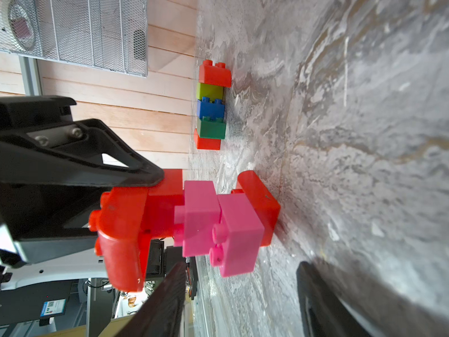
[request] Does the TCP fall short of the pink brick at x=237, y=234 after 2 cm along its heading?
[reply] nope
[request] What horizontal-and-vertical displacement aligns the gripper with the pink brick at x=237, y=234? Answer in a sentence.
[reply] Pointing the fingers straight at the pink brick at x=237, y=234 calls for a shift of 0.3 cm to the left and 1.6 cm up.
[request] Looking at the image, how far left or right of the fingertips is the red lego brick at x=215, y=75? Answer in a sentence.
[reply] The arm's lateral step to align the jaws with the red lego brick at x=215, y=75 is 3.4 cm to the left.
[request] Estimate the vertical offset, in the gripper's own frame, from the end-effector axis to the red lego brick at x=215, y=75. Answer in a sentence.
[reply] In the tool frame, the vertical correction needed to align with the red lego brick at x=215, y=75 is 7.8 cm up.
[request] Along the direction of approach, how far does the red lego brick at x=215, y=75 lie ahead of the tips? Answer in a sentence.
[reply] Along where the gripper points, the separation between its tips and the red lego brick at x=215, y=75 is 17.6 cm.
